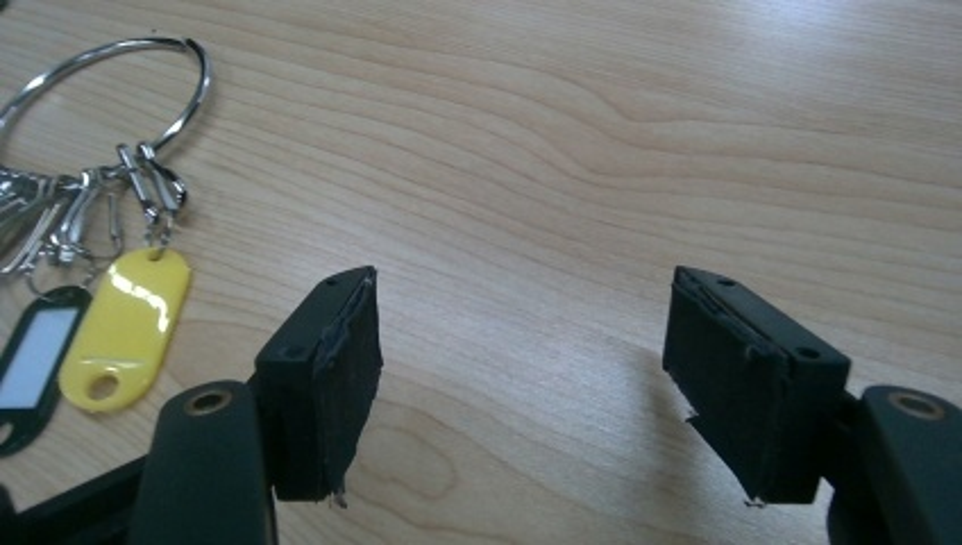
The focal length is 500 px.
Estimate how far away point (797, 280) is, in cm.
12.4
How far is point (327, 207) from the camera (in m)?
0.15
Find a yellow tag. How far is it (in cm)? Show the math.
Position in the image: (119, 348)
Endpoints: (90, 409), (164, 253)
Size in pixels = √((164 - 90)² + (409 - 253)²) = 173 px
True size ≈ 4.6 cm
Distance = focal length × true size / size in pixels = 500 × 4.6 / 173 = 13.3 cm
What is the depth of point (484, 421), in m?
0.12
